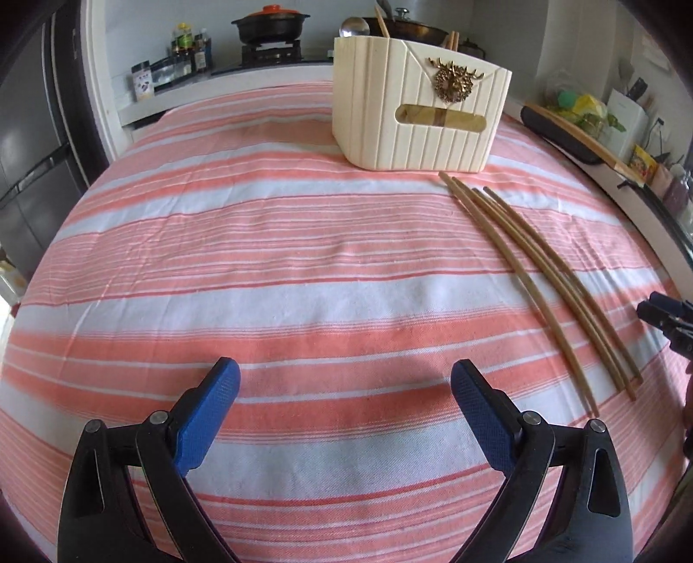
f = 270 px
which one is more distant the striped cloth at (260,260) or the cream utensil holder at (416,113)
Answer:
It's the cream utensil holder.
How much distance separates the camera from pixel (151,160) in inches? A rough figure will do.
Answer:
Approximately 10 inches.
Of pixel (168,150) and pixel (155,251), which has the smaller depth?
Answer:
That would be pixel (155,251).
Which of these is closer to the viewer: pixel (175,235) or pixel (206,189)?
Answer:
Pixel (175,235) is closer to the camera.
Find the depth of pixel (215,487). I need it in inches. A rough figure will do.
Answer:
Around 3 inches.
How far from the camera would you say pixel (328,455) is in inches? A rough figure will do.
Answer:
The camera is 4 inches from pixel (328,455).
Distance between the striped cloth at (260,260) and the cream utensil holder at (416,113) please
I need it in inches. A rough figure will do.
Answer:
~7 inches
